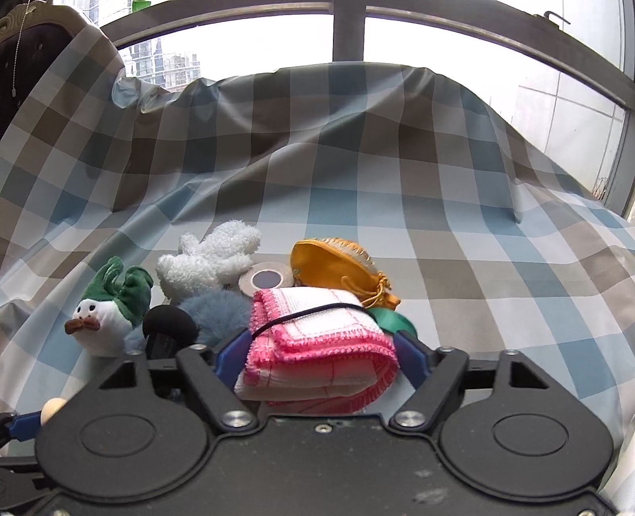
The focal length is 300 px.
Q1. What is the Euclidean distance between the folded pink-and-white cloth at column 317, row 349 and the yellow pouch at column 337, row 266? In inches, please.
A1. About 3.2 in, straight-line.

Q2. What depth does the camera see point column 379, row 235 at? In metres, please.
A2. 0.343 m from the camera.

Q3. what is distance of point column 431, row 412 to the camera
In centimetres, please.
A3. About 6.2 cm from the camera.

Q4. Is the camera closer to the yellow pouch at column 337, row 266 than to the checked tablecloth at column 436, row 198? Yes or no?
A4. Yes

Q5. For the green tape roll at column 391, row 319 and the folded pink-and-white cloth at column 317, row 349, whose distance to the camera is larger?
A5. Probably the green tape roll.

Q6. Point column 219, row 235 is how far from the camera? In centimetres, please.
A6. It's about 26.7 cm away.

